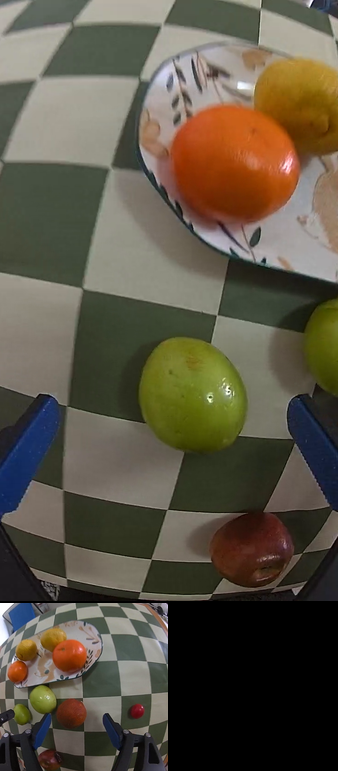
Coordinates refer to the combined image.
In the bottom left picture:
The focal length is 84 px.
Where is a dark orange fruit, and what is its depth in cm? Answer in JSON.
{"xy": [71, 713], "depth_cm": 12.5}
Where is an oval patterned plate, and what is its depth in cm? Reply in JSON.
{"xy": [44, 676], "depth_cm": 18.3}
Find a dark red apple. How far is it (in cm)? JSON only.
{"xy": [50, 759], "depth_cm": 14.5}
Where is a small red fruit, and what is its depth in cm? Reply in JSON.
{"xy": [137, 711], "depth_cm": 12.5}
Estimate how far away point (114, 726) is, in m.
0.082
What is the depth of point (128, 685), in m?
0.147
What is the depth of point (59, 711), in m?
0.133
